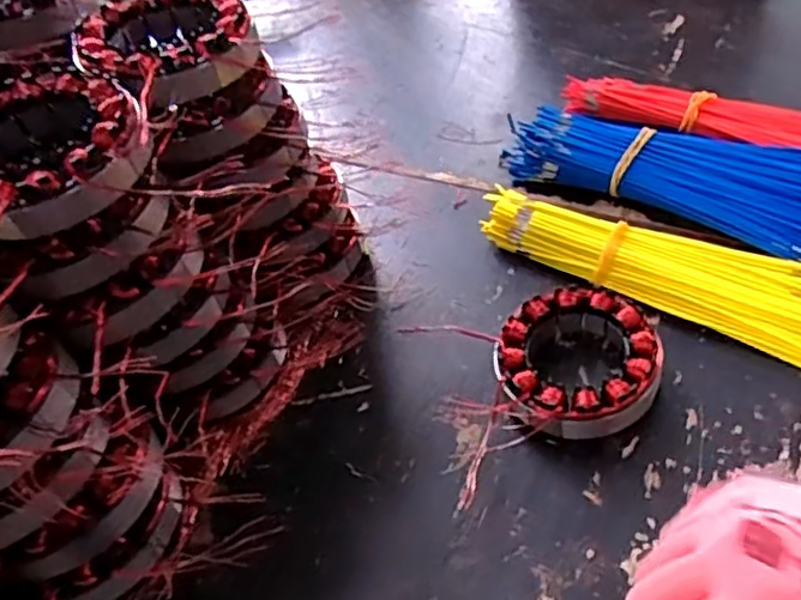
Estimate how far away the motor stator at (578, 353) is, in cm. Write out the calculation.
Endpoints: (493, 363), (663, 363)
Physical size ≈ 9.4 cm
Size in pixels = 663 − 493 = 170 px
Focal length ≈ 720 px
Distance = focal length × physical size ÷ size in pixels = 720 × 9.4 ÷ 170 = 39.8 cm
